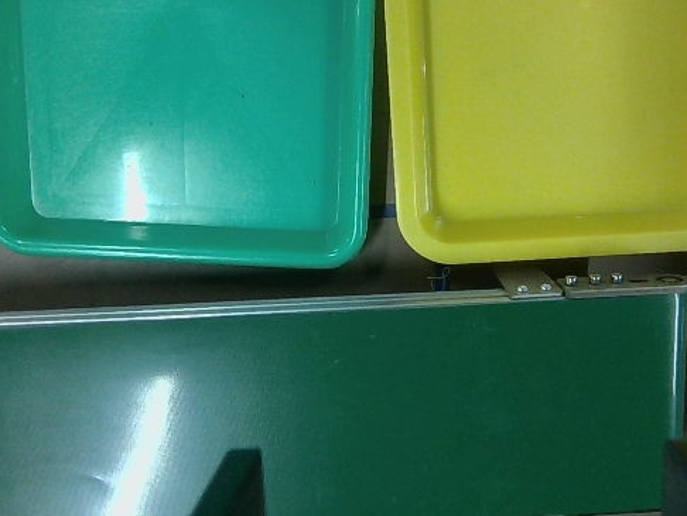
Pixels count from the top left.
how much further forward from the gripper tips to the green tray at 173,31
I need it in inches.
Answer: about 11.4 inches
lateral delta fingertips to the green tray at 173,31
I need it in inches.
Answer: 6.6 inches left
How far up or down in the gripper frame must the TCP shift to be aligned with the green tray at 173,31? I need it in inches.
Answer: 6.0 inches up
